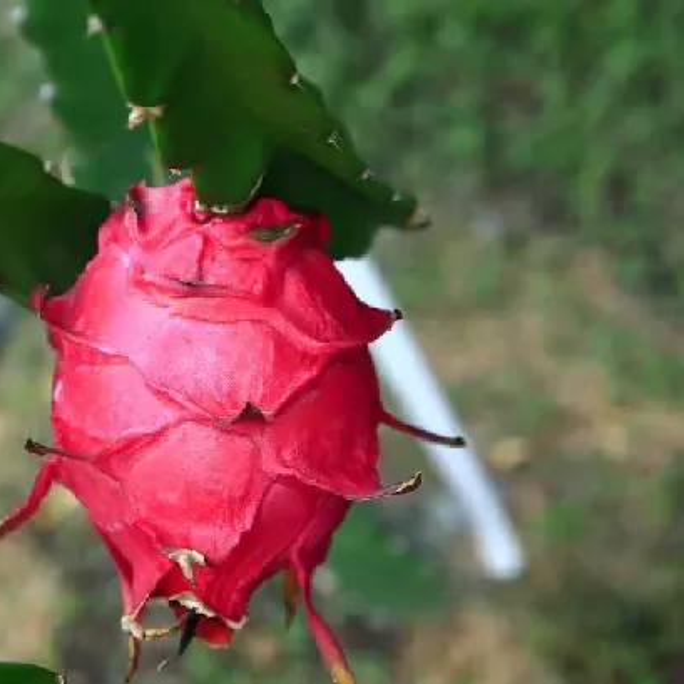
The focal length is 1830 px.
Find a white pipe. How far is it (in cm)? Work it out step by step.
Position in the image: (438, 420)
Edge pixels: (352, 260), (512, 577)
Apparent size = √((512 - 352)² + (577 - 260)²) = 355 px
Real size ≈ 18.0 cm
Depth = focal length · real size / apparent size = 1830 · 18.0 / 355 = 92.8 cm
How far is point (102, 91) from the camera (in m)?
0.61
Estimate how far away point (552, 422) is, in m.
1.05
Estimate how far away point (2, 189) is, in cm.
50.3
